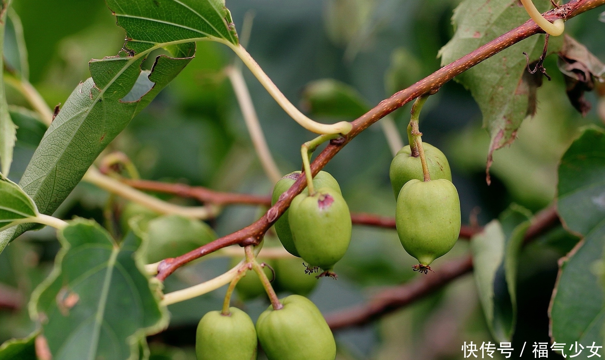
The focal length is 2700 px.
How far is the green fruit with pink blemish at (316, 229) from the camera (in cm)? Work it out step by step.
Edges: (325, 187), (325, 270)
True span ≈ 2.5 cm
Span in pixels = 270 - 187 = 83 px
Distance from the camera = focal length * true span / span in pixels = 2700 * 2.5 / 83 = 81.3 cm
